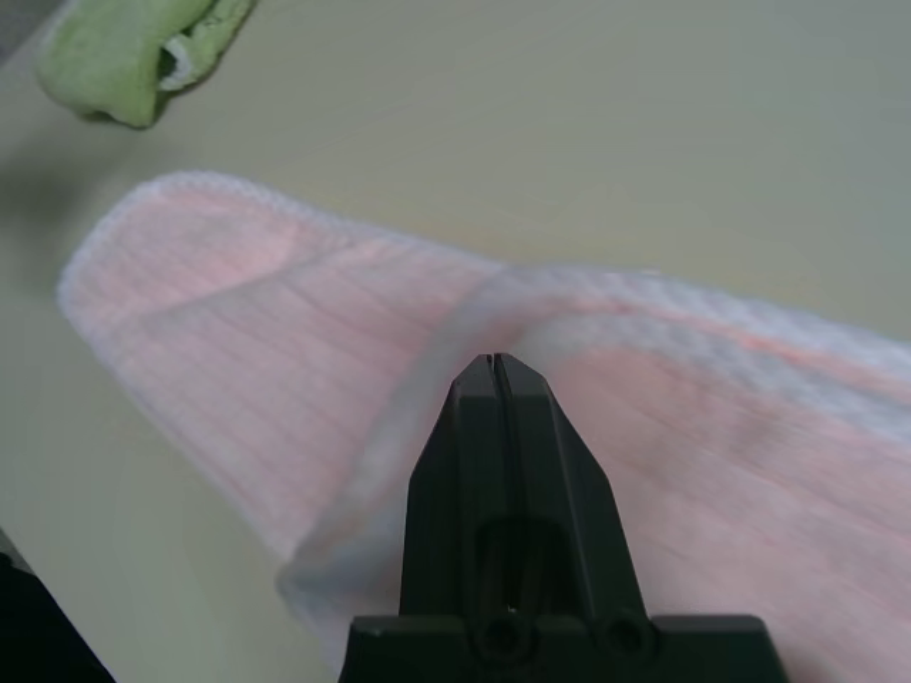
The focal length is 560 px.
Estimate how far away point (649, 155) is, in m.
0.199
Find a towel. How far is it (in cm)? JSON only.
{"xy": [111, 53], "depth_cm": 31.6}
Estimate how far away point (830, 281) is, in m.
0.158
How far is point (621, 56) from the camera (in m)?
0.224
